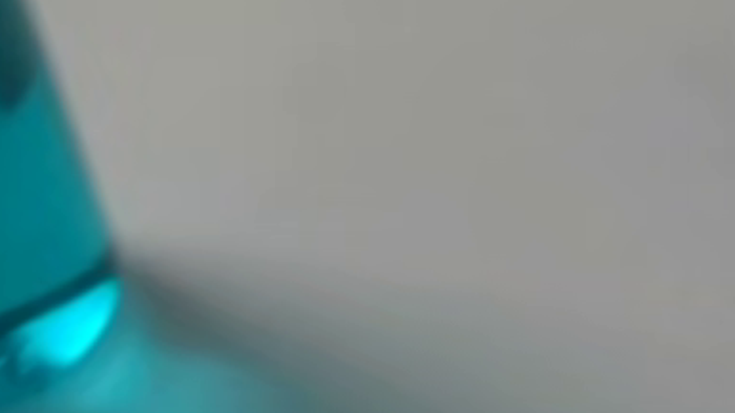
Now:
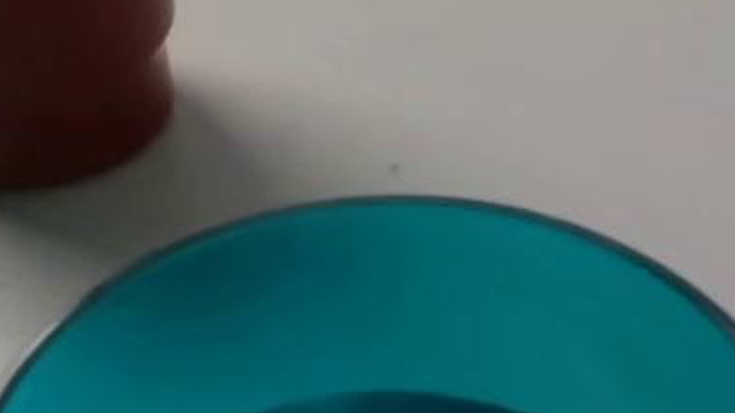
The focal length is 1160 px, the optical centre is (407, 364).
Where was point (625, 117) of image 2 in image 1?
out of view
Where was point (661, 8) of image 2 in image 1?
out of view
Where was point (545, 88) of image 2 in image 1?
out of view
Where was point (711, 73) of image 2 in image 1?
out of view
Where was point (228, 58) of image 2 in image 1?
out of view
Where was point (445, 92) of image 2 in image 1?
out of view
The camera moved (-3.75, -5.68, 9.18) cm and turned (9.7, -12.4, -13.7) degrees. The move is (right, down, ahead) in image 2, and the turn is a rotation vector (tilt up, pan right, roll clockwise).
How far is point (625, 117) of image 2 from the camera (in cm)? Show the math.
In image 1: out of view, so can't triangulate
Depth ≈ 30.8 cm
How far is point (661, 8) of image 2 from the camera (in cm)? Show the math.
In image 1: out of view, so can't triangulate
Depth ≈ 34.5 cm
